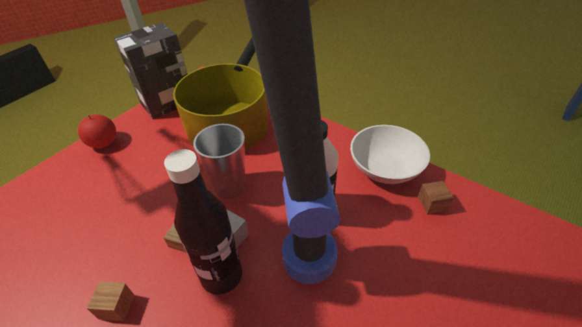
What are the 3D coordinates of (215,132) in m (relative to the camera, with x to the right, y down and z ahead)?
(-0.120, -0.050, 0.575)

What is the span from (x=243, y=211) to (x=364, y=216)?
0.639 ft

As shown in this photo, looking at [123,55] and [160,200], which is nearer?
[160,200]

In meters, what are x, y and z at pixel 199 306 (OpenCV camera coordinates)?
(-0.122, 0.191, 0.478)

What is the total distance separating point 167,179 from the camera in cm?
63.9

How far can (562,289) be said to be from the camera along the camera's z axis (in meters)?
0.479

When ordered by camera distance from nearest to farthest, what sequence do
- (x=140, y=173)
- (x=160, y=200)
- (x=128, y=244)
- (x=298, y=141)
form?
(x=298, y=141)
(x=128, y=244)
(x=160, y=200)
(x=140, y=173)

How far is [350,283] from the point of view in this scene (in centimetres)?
49.4

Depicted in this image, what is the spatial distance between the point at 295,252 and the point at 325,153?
0.139 meters

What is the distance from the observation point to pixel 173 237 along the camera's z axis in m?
0.524

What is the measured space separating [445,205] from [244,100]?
0.453 metres

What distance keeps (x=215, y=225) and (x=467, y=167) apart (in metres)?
1.796

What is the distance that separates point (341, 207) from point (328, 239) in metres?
0.093

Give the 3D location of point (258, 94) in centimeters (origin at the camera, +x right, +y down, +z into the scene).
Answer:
(-6.6, -14.1, 73.4)

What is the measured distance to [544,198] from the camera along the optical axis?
1725mm

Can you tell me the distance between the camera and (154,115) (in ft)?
2.474

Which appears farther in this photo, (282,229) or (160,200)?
(160,200)

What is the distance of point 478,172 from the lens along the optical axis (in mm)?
1856

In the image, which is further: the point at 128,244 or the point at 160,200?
the point at 160,200

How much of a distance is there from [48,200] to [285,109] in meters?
0.529

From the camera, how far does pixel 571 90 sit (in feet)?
7.612

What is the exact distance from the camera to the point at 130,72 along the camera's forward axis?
71.4 cm

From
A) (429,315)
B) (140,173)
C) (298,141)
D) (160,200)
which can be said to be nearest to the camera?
(298,141)
